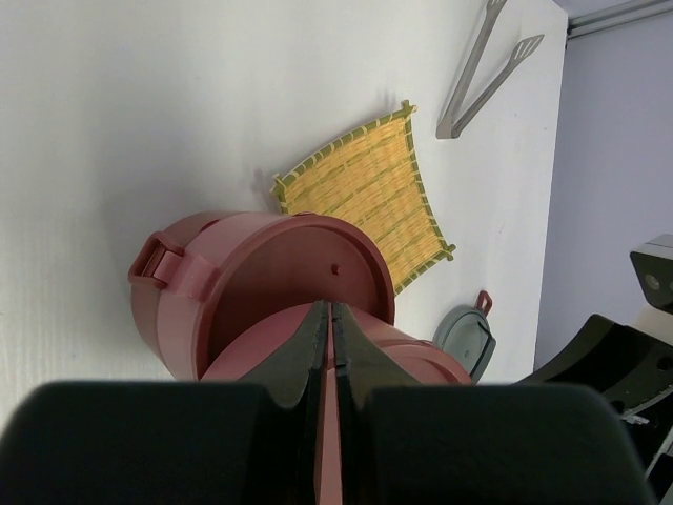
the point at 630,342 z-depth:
238 millimetres
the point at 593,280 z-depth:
819 millimetres
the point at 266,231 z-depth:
221 millimetres
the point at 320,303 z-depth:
139 millimetres
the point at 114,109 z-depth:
312 millimetres
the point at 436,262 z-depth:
589 millimetres
